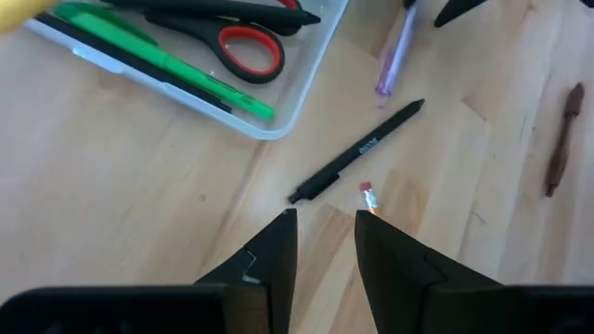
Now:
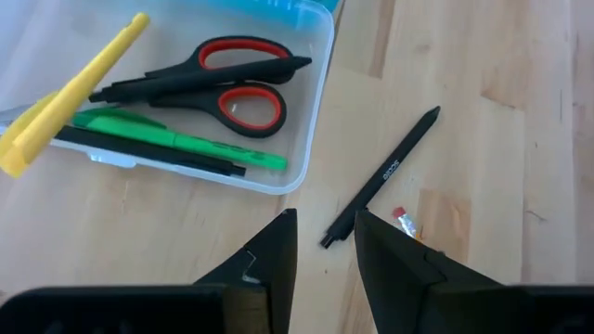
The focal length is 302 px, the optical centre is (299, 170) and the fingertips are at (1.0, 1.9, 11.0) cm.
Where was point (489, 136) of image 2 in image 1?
[459, 139]
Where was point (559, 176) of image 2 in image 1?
[504, 189]
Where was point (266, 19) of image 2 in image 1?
out of view
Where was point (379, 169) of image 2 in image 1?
[358, 142]
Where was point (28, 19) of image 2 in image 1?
out of view
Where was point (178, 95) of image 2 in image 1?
[178, 15]
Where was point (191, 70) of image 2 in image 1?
out of view
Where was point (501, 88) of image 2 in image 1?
[479, 99]
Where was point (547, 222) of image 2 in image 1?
[486, 225]
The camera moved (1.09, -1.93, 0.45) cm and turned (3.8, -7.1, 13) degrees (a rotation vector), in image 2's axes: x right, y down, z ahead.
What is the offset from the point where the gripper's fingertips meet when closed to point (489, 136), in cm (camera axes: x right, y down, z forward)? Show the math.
Match in image 1: (459, 139)
Lens distortion: small
Without the rotation = (459, 139) rotated by (-3.8, 7.1, -13) degrees = (499, 115)
Shift in y = 115 - 136 = -21 px
Pixels from centre = 115 - 170 = -55 px
Depth = (focal length * move down - pixels from centre * move ahead) / shift = (302 * (-1.93) - (-55) * 0.45) / (-21) = (-582.86 - (-24.75)) / (-21) = -558.11 / (-21) = 26.6 cm
Right of the camera: about 17.0 cm
Down from the camera: about -3.0 cm
From the fingertips = (right, down, depth) - fingertips = (17.0, -3.0, 26.6) - (1.0, 1.9, 11.0) = (16.0, -4.9, 15.6) cm
Between the fingers? no
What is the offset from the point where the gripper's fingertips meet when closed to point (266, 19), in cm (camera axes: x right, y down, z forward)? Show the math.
Match in image 1: out of view, so can't triangulate
Depth: about 25.5 cm
Right of the camera: about -2.8 cm
Down from the camera: about -12.9 cm
From the fingertips = (right, down, depth) - fingertips = (-2.8, -12.9, 25.5) - (1.0, 1.9, 11.0) = (-3.8, -14.8, 14.5) cm
Between the fingers? no
